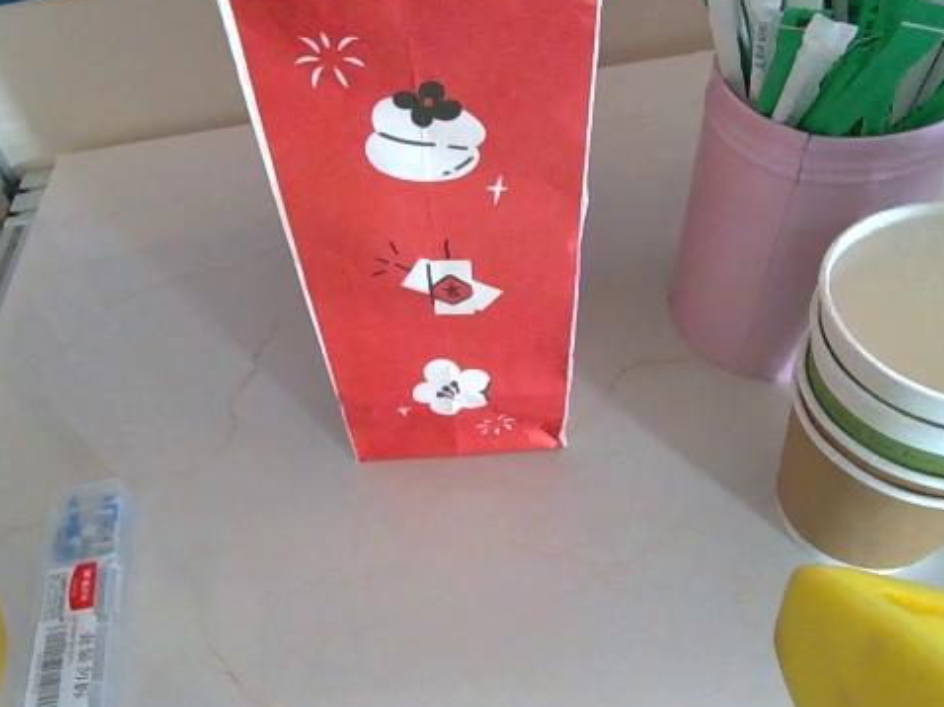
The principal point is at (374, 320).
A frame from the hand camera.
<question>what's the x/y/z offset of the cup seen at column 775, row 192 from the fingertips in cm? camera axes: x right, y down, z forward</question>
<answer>(16.6, -8.8, 22.9)</answer>
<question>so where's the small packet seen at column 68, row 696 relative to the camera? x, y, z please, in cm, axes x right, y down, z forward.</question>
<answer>(-13.6, 16.6, 34.1)</answer>
